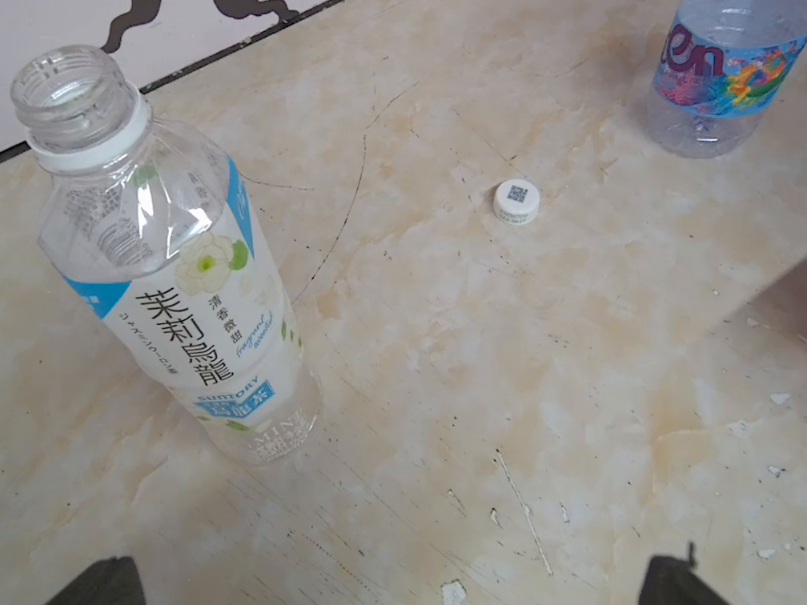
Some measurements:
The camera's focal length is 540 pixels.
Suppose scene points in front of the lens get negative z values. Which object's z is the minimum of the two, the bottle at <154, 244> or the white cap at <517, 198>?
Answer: The white cap.
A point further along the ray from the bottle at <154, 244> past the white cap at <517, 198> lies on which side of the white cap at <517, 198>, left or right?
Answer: Right.
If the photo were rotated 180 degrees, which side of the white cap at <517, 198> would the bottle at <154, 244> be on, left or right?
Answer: Right.
